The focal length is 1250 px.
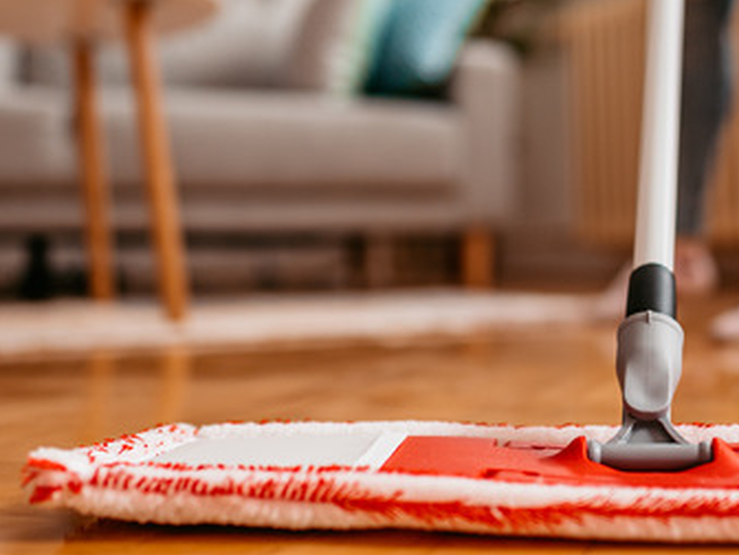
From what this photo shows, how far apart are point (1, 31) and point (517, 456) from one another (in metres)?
1.73

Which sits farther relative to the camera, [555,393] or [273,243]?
[273,243]

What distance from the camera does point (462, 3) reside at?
2702 millimetres

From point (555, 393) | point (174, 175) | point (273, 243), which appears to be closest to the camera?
point (555, 393)

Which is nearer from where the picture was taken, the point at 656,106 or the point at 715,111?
the point at 656,106

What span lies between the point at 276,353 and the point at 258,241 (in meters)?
1.54

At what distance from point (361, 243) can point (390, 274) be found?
0.12m

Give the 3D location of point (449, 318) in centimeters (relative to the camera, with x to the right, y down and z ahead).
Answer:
(11, 6, 171)

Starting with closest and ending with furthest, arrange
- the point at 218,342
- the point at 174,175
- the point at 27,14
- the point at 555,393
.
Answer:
the point at 555,393 → the point at 218,342 → the point at 27,14 → the point at 174,175

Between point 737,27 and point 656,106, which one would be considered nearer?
point 656,106

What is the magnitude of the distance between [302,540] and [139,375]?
71 centimetres

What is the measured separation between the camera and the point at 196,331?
5.19 ft

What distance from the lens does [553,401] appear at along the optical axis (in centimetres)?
86

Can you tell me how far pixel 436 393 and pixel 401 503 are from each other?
484mm

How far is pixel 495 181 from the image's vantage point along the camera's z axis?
2.74 metres

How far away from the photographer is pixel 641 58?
3.01m

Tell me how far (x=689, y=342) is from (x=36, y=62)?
2.05 m

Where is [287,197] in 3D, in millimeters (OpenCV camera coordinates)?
(-162, -160, 2505)

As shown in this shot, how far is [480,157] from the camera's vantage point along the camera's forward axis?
271cm

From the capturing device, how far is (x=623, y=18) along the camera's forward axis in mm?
3085

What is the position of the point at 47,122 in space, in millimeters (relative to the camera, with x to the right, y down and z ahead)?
(-570, -276, 2273)

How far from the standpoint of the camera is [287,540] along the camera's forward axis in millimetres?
468

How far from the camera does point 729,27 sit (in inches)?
59.7
